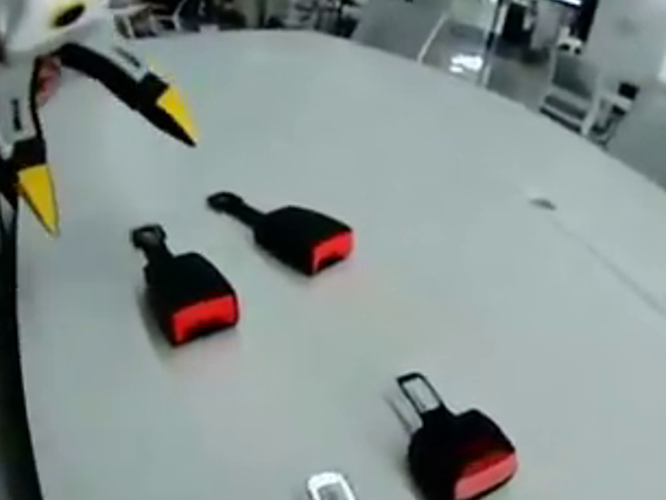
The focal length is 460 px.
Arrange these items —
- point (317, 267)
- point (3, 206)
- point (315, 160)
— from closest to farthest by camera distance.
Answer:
1. point (317, 267)
2. point (3, 206)
3. point (315, 160)

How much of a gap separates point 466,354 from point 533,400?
0.06m

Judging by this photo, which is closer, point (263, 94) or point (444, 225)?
point (444, 225)

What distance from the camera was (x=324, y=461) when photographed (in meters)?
0.23

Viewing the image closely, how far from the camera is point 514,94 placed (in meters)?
4.38

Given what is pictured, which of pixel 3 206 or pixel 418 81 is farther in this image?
pixel 418 81

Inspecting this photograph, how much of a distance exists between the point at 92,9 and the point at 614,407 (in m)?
0.47

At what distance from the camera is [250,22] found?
4909 mm

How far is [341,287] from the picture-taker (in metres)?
0.36

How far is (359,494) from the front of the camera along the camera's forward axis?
0.21 meters

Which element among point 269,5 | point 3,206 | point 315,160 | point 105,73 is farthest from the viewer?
point 269,5

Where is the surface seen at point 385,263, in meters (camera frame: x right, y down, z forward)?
(0.045, 0.011, 0.396)

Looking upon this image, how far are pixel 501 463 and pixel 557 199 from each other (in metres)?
0.51

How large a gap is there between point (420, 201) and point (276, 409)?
12.76 inches

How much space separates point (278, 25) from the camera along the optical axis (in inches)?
195.13

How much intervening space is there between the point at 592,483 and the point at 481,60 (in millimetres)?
5127

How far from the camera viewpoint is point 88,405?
0.763ft

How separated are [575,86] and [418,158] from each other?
3.20 metres

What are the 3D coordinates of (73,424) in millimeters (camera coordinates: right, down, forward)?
(-150, 92, 220)

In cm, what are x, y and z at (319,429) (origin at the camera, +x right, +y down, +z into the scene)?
(-0.7, 10.0, 24.5)

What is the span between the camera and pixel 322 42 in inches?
62.68

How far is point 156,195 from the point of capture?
1.486 ft

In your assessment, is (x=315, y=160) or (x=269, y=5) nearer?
(x=315, y=160)
